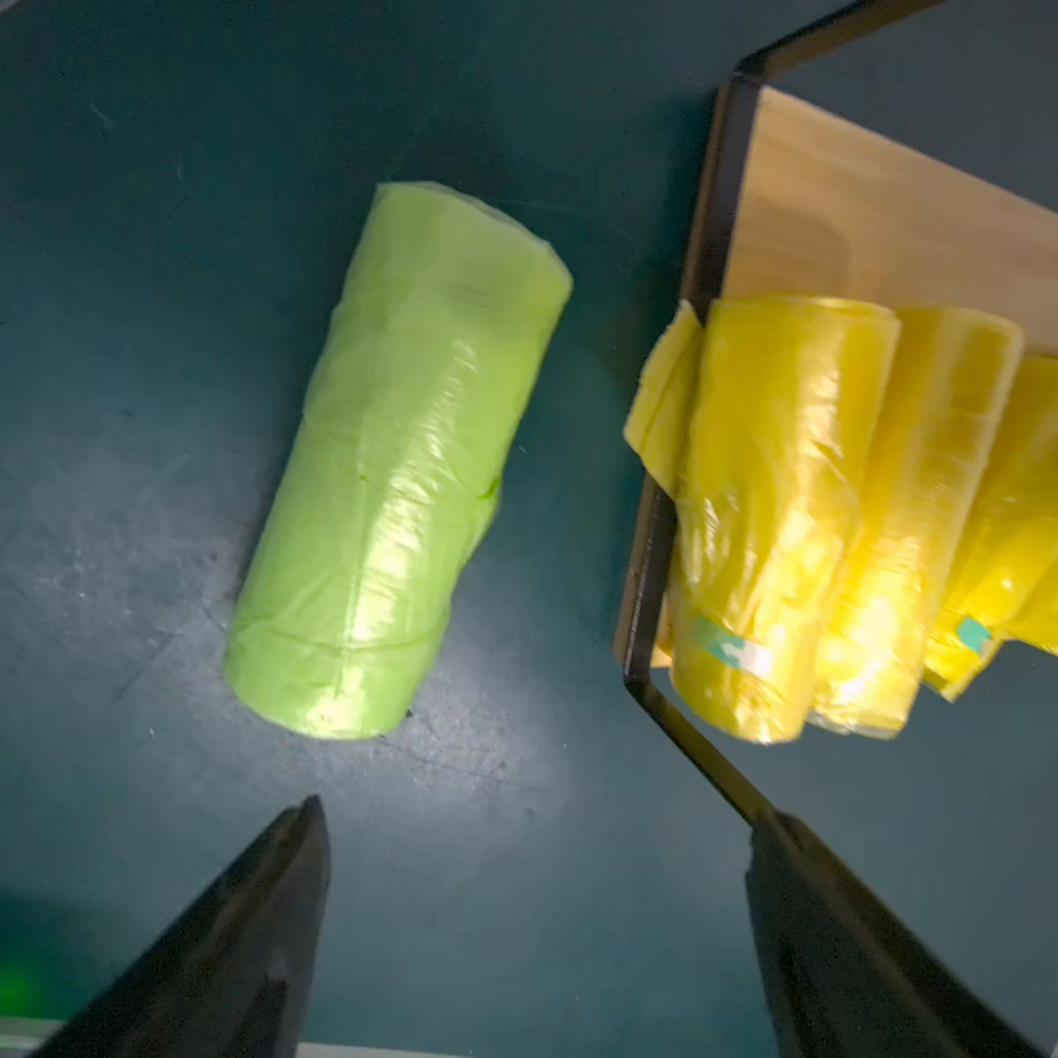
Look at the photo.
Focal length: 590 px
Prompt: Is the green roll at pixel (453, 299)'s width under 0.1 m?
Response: Yes

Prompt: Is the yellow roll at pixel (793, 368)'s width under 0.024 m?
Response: No

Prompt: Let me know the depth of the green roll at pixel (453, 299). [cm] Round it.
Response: Roughly 13 cm

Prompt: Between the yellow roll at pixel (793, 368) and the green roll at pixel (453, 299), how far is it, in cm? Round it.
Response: Roughly 9 cm

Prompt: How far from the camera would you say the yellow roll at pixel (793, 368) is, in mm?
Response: Roughly 161 mm

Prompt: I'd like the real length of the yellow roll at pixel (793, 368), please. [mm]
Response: Roughly 125 mm

